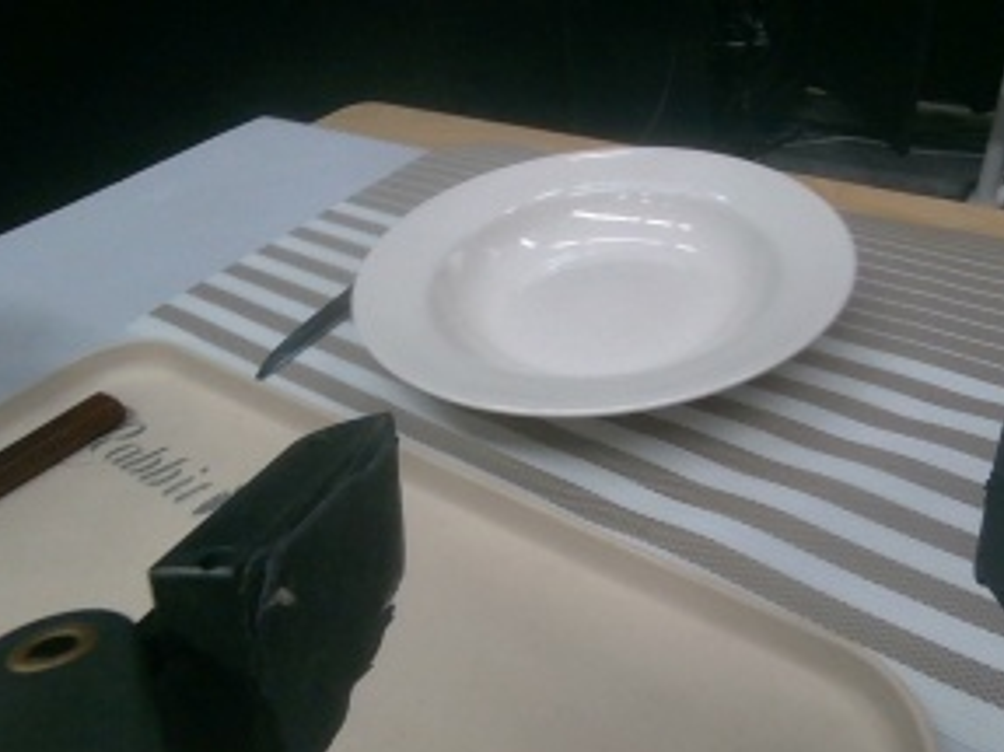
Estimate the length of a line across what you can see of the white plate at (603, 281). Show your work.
True size: about 20.7 cm
Edge pixels: (358, 283), (851, 283)
Apparent size = 851 - 358 = 493 px
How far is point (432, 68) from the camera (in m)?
1.344
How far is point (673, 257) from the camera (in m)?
0.370
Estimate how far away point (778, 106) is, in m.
1.956
